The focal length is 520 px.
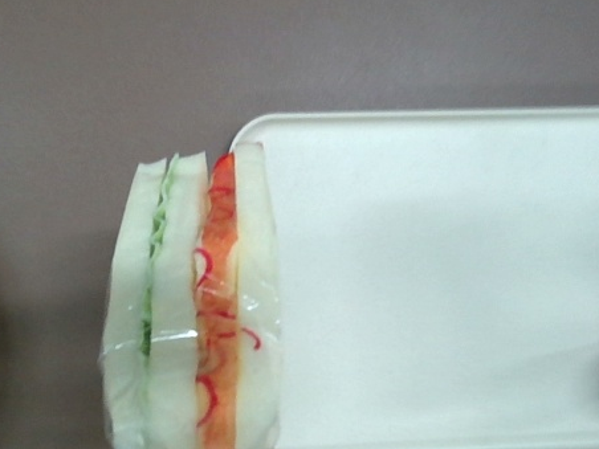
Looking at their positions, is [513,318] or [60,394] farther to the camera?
[513,318]

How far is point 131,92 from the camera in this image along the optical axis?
1.166 feet

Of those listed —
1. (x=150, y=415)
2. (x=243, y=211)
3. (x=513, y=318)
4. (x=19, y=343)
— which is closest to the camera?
(x=150, y=415)

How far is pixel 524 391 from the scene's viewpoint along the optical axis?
0.403 meters

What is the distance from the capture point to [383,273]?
0.383 meters

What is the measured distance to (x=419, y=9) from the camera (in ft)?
1.228

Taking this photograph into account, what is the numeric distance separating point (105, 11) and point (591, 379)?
452 mm

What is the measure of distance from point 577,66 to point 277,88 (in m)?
0.216

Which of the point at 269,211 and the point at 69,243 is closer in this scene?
the point at 269,211

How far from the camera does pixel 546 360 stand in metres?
0.403

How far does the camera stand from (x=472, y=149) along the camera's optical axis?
385 millimetres

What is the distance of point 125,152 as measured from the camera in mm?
358

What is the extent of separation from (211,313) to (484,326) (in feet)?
1.066

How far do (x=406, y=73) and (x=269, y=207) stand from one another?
0.874ft

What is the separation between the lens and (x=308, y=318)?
1.240 feet

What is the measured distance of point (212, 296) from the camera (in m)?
0.121

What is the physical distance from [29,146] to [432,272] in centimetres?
30.3

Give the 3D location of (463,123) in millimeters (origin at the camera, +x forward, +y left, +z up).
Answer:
(383, -117, 72)

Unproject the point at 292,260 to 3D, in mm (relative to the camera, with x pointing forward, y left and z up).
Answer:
(374, 6, -26)

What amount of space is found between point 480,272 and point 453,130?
0.106 m

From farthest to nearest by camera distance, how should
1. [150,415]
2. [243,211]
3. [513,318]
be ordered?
[513,318], [243,211], [150,415]

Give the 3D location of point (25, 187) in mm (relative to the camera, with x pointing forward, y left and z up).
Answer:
(351, 193, 26)
